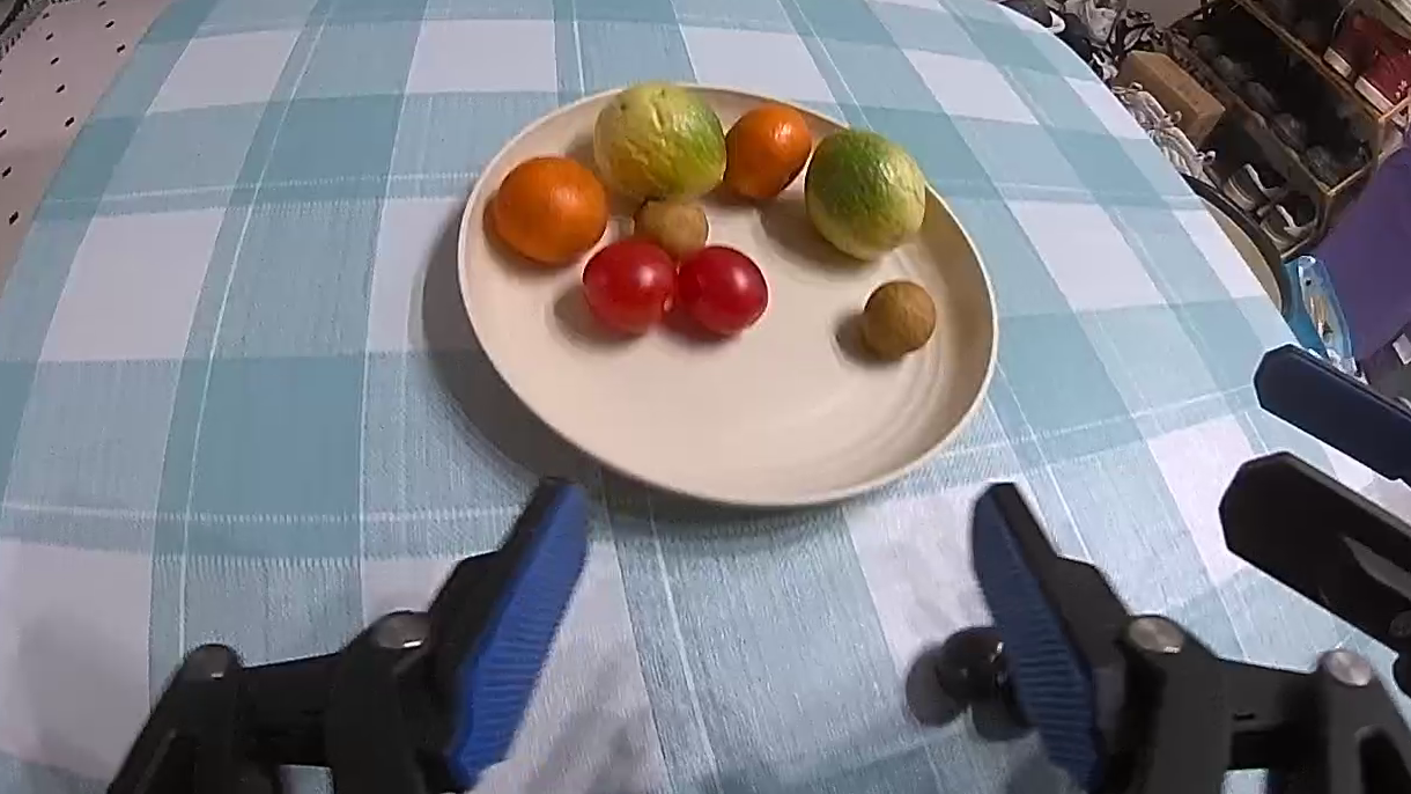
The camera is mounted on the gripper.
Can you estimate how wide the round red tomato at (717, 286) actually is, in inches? About 1.2 inches.
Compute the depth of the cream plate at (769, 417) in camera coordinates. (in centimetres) About 26.4 centimetres.
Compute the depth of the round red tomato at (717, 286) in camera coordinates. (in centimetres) About 26.5 centimetres.
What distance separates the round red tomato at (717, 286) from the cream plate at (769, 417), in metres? About 0.053 metres.
